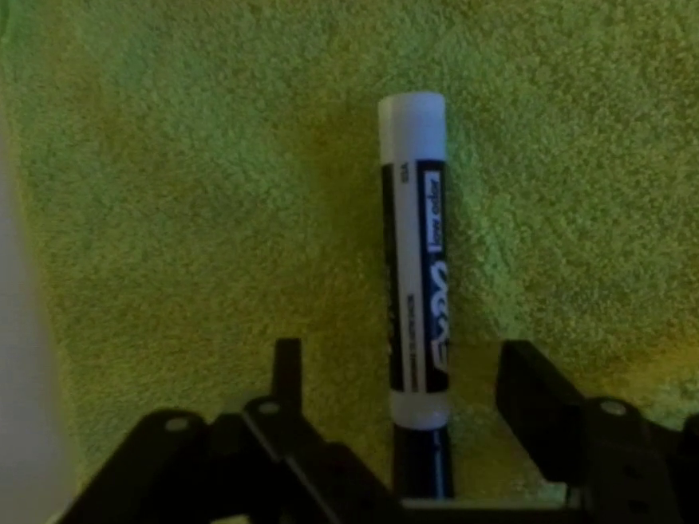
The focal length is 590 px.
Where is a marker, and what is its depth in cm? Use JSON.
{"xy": [418, 270], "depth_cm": 16.8}
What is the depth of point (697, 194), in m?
0.162
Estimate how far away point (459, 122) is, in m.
0.177
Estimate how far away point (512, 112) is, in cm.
17.3
